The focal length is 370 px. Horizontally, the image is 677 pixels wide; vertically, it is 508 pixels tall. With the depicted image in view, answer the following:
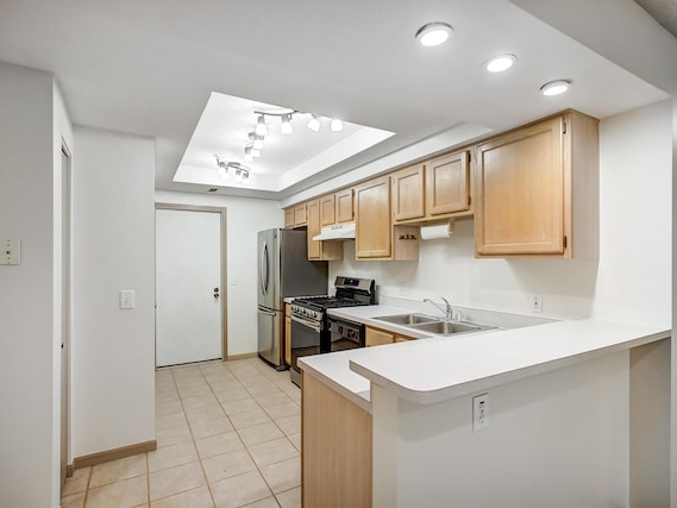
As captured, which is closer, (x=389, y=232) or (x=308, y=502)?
(x=308, y=502)

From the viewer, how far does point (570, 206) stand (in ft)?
6.08

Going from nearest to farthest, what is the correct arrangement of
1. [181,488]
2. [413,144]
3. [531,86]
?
[531,86]
[181,488]
[413,144]

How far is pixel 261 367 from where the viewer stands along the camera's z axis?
4686mm

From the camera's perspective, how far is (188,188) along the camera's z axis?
4.50 m

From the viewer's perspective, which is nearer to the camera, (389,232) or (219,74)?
(219,74)

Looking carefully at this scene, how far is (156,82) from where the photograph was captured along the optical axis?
1887 millimetres

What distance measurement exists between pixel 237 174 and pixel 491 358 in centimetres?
359

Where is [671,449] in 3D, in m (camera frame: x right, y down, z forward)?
(1.56, 0.91, 1.69)

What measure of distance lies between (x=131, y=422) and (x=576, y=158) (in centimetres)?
322

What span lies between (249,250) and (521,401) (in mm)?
4285

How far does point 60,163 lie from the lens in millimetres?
1913

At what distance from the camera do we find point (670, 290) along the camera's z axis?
1695mm

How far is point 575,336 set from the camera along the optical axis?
1666mm

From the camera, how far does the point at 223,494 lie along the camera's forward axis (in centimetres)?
217

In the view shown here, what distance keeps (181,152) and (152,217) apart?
70 cm

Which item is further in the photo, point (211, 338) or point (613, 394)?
point (211, 338)

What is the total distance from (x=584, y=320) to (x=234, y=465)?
2340 millimetres

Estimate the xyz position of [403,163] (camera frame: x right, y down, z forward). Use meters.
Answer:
(0.54, -0.74, 3.00)

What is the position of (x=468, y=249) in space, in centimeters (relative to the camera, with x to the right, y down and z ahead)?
(102, -4, 289)

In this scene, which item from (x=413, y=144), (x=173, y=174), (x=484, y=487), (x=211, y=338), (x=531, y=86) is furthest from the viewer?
(x=211, y=338)

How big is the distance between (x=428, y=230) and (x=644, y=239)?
138 cm

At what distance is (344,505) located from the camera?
141 centimetres
